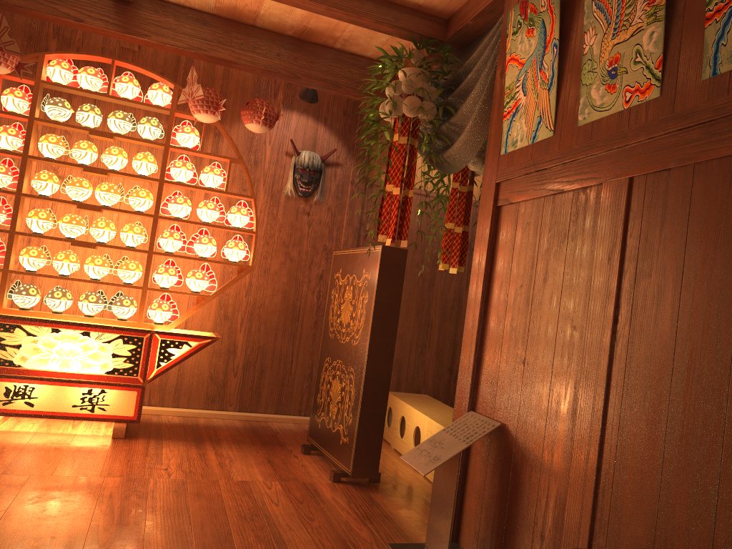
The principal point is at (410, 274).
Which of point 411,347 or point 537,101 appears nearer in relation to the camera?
point 537,101

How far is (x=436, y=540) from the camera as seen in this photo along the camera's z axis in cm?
239

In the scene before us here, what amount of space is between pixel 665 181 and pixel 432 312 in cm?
351

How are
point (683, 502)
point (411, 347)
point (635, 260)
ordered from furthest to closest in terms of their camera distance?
1. point (411, 347)
2. point (635, 260)
3. point (683, 502)

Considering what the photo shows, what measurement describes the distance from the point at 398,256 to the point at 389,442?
63.8 inches

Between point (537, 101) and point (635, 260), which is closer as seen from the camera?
point (635, 260)

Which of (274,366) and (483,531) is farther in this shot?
(274,366)

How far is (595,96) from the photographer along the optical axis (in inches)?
81.0

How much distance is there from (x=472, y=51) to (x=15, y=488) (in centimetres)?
291

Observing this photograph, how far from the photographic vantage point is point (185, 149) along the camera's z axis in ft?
12.8

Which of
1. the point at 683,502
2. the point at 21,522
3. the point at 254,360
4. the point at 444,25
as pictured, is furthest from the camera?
the point at 254,360

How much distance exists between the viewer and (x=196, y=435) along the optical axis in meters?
3.89

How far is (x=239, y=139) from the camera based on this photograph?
4627mm

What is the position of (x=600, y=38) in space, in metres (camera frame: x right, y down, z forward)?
(0.62, -0.77, 2.06)

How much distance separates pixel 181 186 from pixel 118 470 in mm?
1727

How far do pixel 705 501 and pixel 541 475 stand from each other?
2.22ft

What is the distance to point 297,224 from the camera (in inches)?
188

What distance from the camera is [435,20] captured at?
11.2 ft

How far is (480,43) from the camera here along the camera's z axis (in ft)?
10.6

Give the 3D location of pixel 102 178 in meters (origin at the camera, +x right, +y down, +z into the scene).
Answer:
(-2.09, -0.65, 4.30)

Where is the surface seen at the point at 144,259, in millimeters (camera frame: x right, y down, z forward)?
(-1844, -107, 4389)

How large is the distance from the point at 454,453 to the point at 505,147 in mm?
1229

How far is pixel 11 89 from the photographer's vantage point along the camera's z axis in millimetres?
3572
